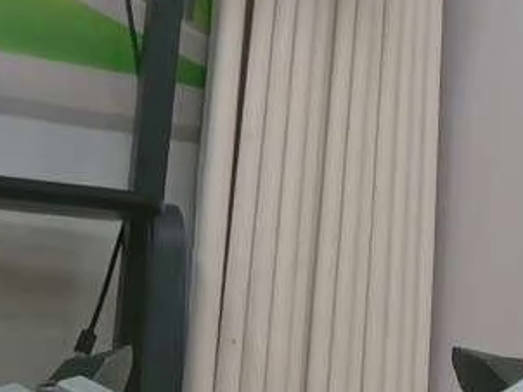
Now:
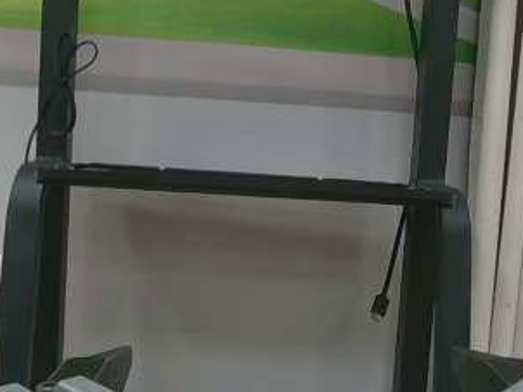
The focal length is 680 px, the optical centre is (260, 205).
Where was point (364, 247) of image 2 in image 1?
[73, 282]
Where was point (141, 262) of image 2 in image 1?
out of view
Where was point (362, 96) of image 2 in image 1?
[80, 111]
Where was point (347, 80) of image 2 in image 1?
[63, 92]
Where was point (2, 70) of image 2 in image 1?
out of view
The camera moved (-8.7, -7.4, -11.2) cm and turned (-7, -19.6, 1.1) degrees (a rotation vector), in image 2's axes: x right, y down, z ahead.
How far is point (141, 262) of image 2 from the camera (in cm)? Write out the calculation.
Same point in image 1: out of view, so can't triangulate
Depth by eye ~ 105.2 cm
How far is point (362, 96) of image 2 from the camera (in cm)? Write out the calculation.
Same point in image 1: (80, 111)
Lens distortion: small
Without the rotation = (80, 111) rotated by (7, 19.6, -1.1) degrees = (313, 29)
Shift in y = 29 - 96 = -67 px
Pixels from centre = 29 - 205 = -176 px
Depth = (focal length * move down - pixels from centre * move ahead) / shift = (680 * (-7.4) - (-176) * (-11.2)) / (-67) = (-5032 - 1971.2) / (-67) = -7003.2 / (-67) = 104.5 cm
